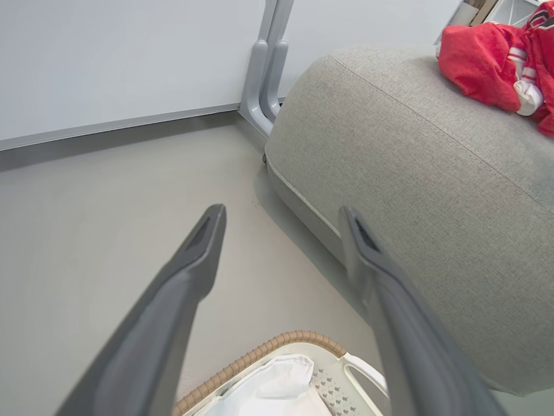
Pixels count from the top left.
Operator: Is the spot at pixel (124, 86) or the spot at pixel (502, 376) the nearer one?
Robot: The spot at pixel (502, 376)
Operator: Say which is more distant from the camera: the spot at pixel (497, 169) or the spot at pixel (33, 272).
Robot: The spot at pixel (33, 272)
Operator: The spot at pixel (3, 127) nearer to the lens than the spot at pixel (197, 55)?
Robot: Yes
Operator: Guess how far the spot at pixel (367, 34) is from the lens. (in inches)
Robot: 33.8 inches
